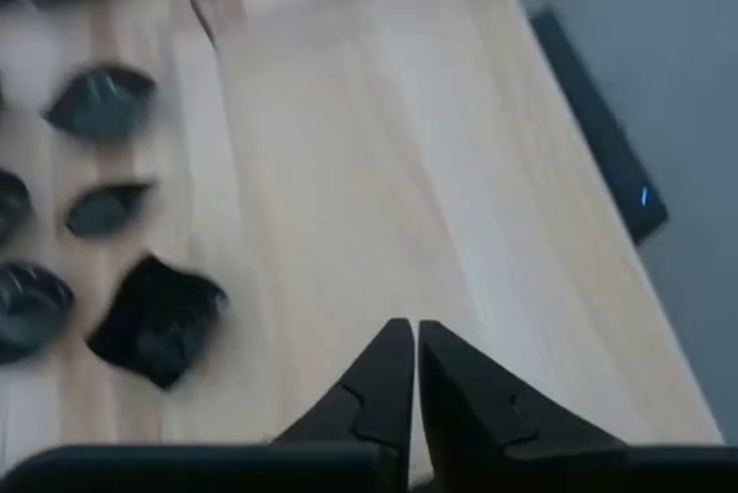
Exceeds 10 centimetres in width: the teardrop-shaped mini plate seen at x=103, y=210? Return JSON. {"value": false}
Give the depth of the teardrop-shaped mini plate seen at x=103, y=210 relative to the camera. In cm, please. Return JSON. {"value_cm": 44.1}
